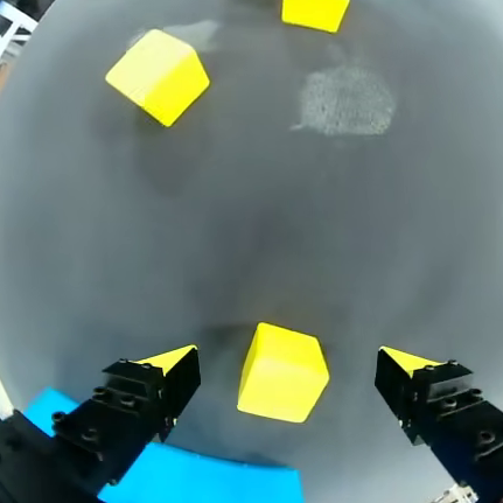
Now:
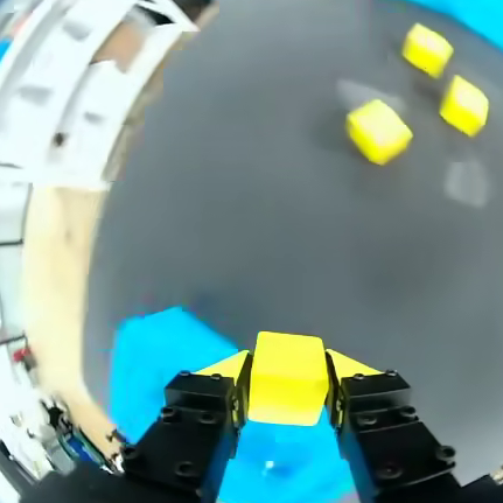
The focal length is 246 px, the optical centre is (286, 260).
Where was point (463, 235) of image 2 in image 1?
[360, 188]
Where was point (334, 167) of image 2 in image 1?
[117, 157]
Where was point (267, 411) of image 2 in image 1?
moved
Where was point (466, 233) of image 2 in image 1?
[364, 185]
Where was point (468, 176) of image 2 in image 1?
[346, 90]
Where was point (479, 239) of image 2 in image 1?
[392, 188]
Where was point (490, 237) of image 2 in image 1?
[413, 179]
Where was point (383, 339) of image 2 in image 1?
hidden
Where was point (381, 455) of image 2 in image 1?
on the gripper
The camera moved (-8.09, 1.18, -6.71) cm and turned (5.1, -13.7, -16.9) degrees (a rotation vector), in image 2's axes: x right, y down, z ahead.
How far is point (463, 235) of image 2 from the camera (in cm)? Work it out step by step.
Match in image 1: (360, 188)
Lens distortion: too large to triangulate
Estimated depth ≈ 16.4 cm
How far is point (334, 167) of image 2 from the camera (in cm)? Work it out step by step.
Match in image 1: (117, 157)
Lens distortion: too large to triangulate
Estimated depth ≈ 18.2 cm
